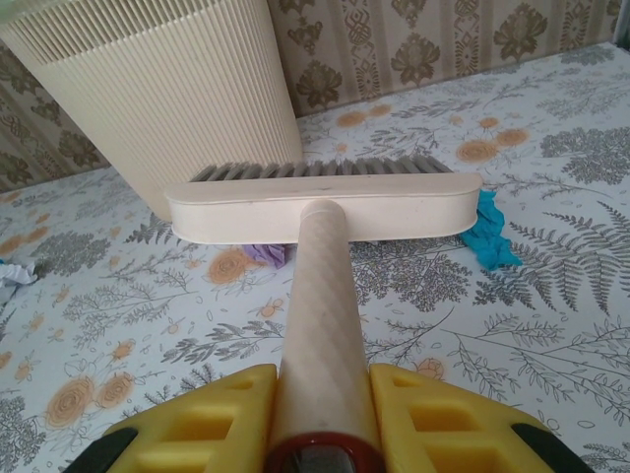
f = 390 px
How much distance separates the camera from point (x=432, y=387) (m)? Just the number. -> 0.079
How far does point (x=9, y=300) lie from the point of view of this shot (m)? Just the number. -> 0.437
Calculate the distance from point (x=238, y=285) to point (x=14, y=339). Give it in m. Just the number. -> 0.246
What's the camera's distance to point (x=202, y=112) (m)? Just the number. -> 0.352
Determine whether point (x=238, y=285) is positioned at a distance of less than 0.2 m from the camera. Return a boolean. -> false
